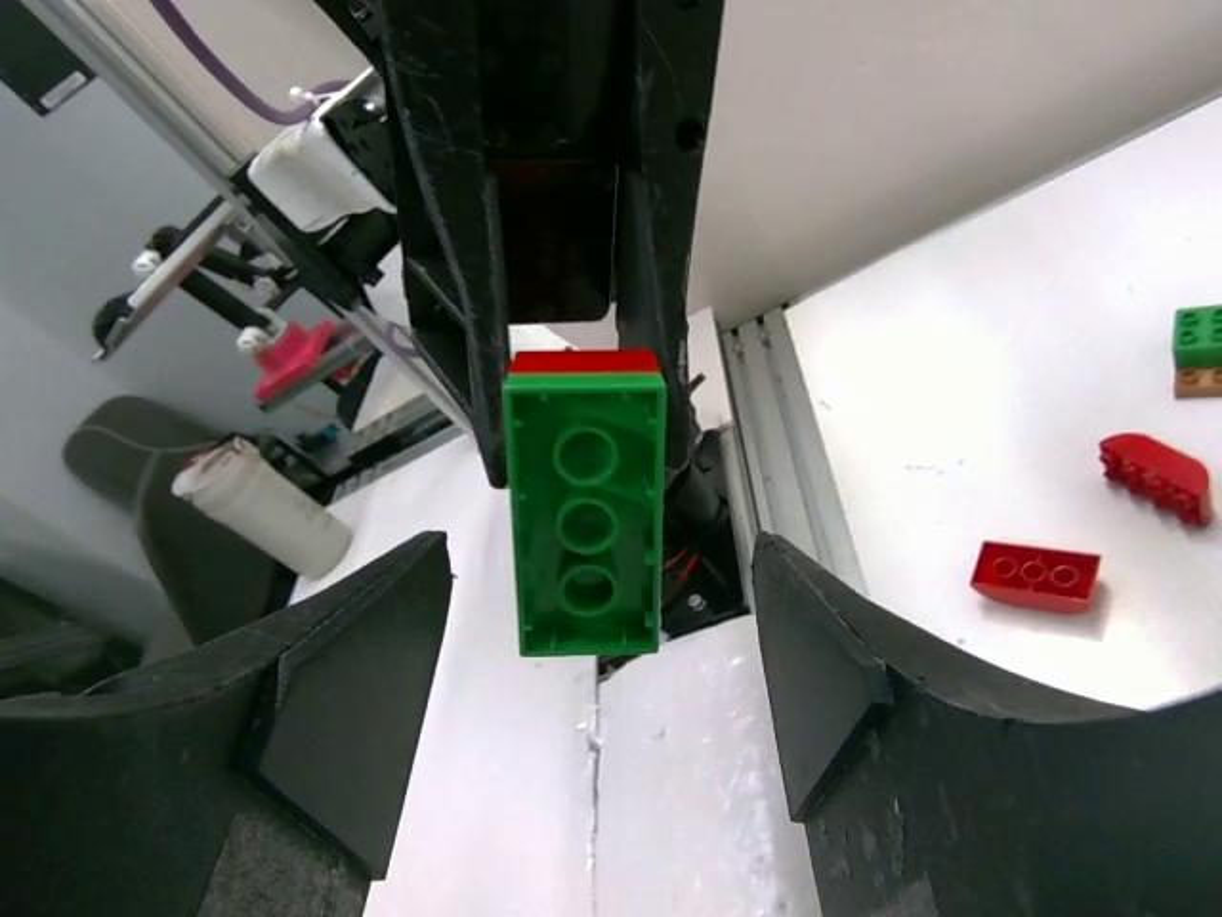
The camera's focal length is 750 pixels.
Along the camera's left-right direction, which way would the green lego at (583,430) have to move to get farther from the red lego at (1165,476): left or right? left
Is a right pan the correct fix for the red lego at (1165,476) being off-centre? yes
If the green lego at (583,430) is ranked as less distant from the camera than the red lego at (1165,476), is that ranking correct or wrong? correct
